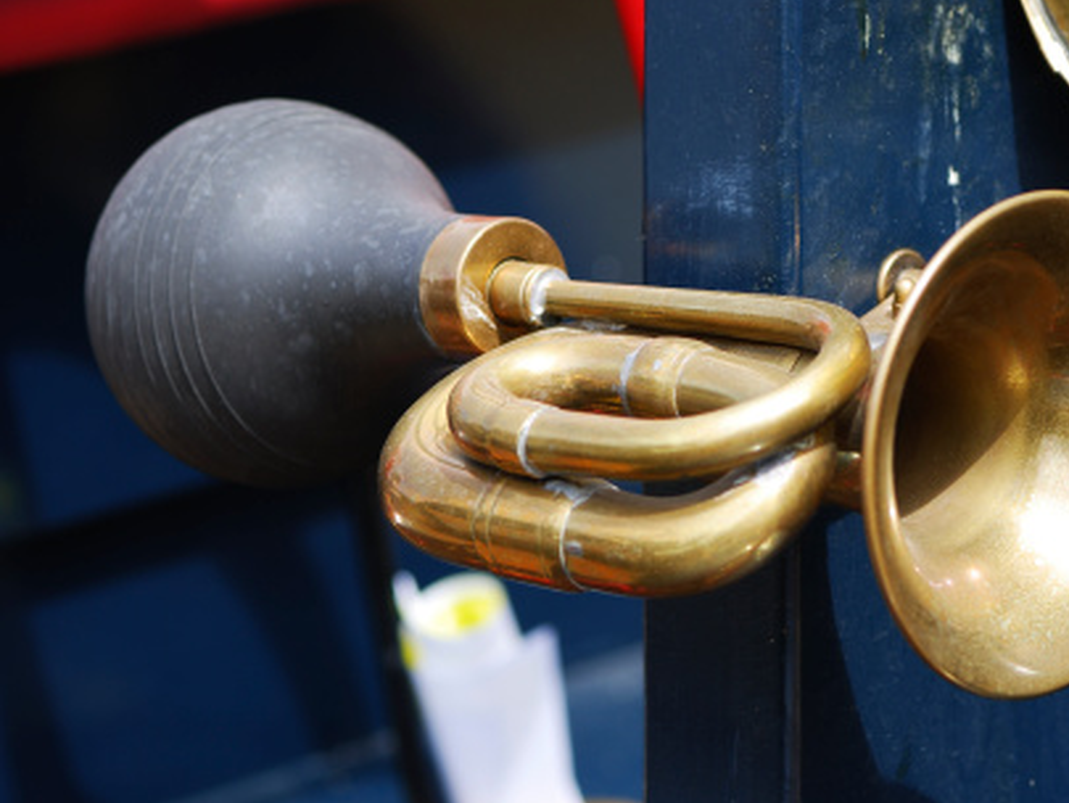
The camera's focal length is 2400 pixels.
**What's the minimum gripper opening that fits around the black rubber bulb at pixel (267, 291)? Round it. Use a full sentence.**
The black rubber bulb at pixel (267, 291) has a width of 8 centimetres.

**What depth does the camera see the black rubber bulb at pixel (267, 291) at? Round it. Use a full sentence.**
In camera coordinates, the black rubber bulb at pixel (267, 291) has a depth of 51 centimetres.

